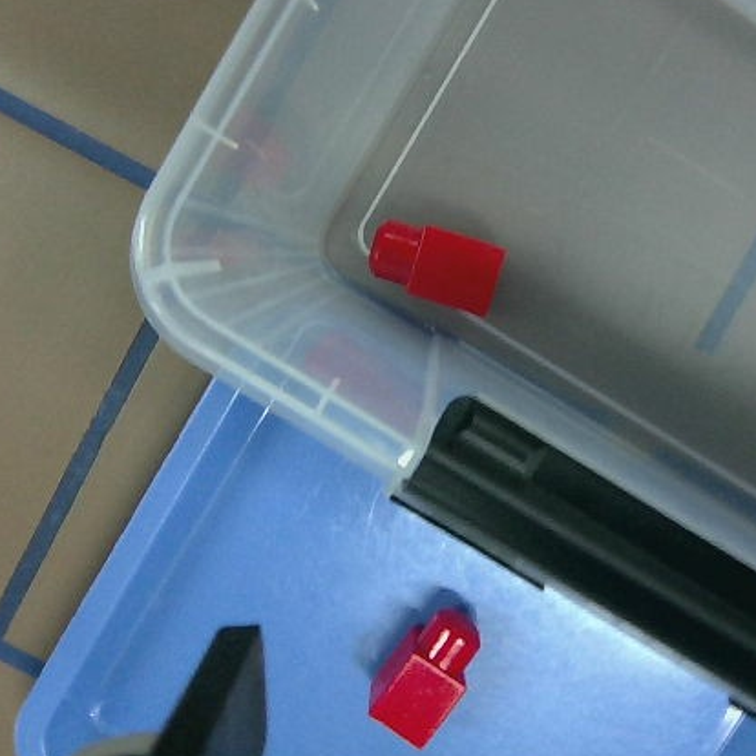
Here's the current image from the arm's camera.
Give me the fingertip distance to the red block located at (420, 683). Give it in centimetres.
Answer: 25.6
